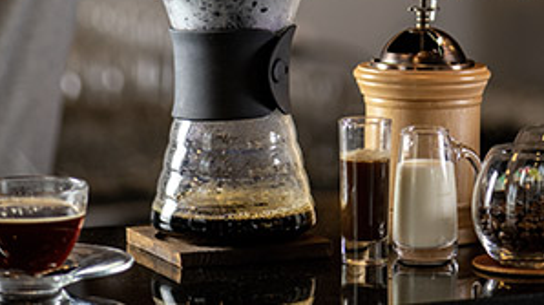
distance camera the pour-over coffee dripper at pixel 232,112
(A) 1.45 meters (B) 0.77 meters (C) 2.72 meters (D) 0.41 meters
(A) 1.45 meters
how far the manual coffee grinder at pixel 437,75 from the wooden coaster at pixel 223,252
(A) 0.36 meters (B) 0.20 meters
(B) 0.20 meters
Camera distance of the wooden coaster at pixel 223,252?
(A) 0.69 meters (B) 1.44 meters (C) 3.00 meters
(B) 1.44 meters
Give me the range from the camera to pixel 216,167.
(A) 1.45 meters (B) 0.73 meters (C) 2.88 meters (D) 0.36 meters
(A) 1.45 meters
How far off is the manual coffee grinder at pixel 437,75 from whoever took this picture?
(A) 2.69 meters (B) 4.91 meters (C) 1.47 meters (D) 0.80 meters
(C) 1.47 meters
